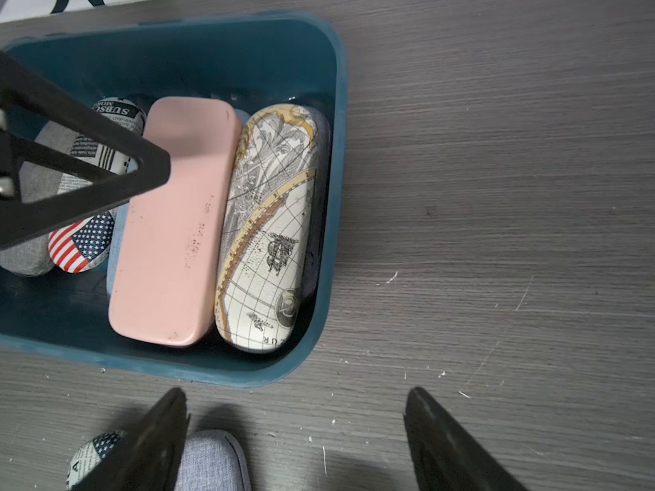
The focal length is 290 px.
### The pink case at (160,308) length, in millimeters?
166 millimeters

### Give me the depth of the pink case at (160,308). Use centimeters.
19.2 centimeters

